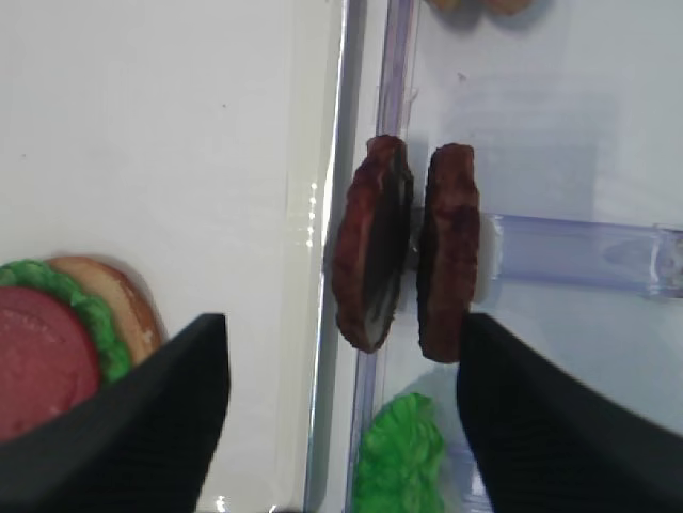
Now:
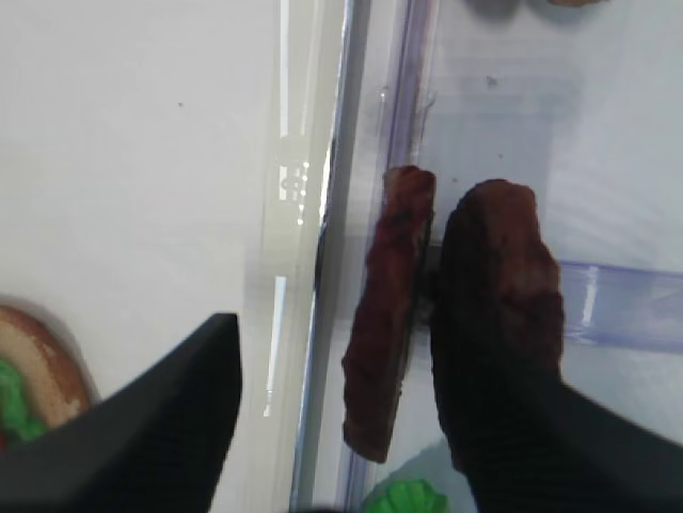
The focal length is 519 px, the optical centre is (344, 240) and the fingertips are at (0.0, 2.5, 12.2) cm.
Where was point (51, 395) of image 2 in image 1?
[132, 325]
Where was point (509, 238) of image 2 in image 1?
[446, 176]
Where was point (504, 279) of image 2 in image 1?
[439, 200]
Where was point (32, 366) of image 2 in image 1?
[118, 302]
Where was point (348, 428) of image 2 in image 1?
[338, 317]
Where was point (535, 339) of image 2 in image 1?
[457, 237]
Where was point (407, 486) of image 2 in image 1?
[405, 401]
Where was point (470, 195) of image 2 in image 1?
[432, 158]
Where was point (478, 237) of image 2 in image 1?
[431, 182]
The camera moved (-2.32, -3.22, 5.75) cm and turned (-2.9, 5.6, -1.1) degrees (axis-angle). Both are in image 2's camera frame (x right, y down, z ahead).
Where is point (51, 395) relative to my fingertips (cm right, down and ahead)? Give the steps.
Match in image 1: (132, 325)
Lens distortion: small
Without the rotation = (132, 325) rotated by (2.9, -5.6, 1.1) degrees = (70, 297)
Parallax in y = 297 - 395 = -98 px
Pixels from centre = 297 - 240 = 57 px
Depth = (focal length * move down - pixels from centre * move ahead) / parallax = (519 * (-3.22) - 57 * 5.75) / (-98) = (-1671.18 - 327.75) / (-98) = -1998.93 / (-98) = 20.4 cm
Right of the camera = (x - centre x) * depth / focal length = (51 - 344) * 20.4 / 519 = -11.5 cm
Down from the camera = (y - centre y) * depth / focal length = (395 - 240) * 20.4 / 519 = 6.1 cm
Offset = (right, down, depth) - fingertips = (-11.5, 6.1, 20.4) - (0.0, 2.5, 12.2) = (-11.5, 3.6, 8.2) cm
Is that point where the fingertips would close? no
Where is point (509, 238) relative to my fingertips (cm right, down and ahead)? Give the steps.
Match in image 1: (446, 176)
Lens distortion: small
Without the rotation = (446, 176) rotated by (2.9, -5.6, 1.1) degrees = (396, 152)
Parallax in x = 396 - 509 = -113 px
Pixels from centre = 396 - 344 = 52 px
Depth = (focal length * move right - pixels from centre * move ahead) / parallax = (519 * (-2.32) - 52 * 5.75) / (-113) = (-1204.08 - 299) / (-113) = -1503.08 / (-113) = 13.3 cm
Right of the camera = (x - centre x) * depth / focal length = (509 - 344) * 13.3 / 519 = 4.2 cm
Down from the camera = (y - centre y) * depth / focal length = (238 - 240) * 13.3 / 519 = -0.1 cm
Offset = (right, down, depth) - fingertips = (4.2, -0.1, 13.3) - (0.0, 2.5, 12.2) = (4.2, -2.6, 1.1) cm
Is that point where the fingertips would close? no
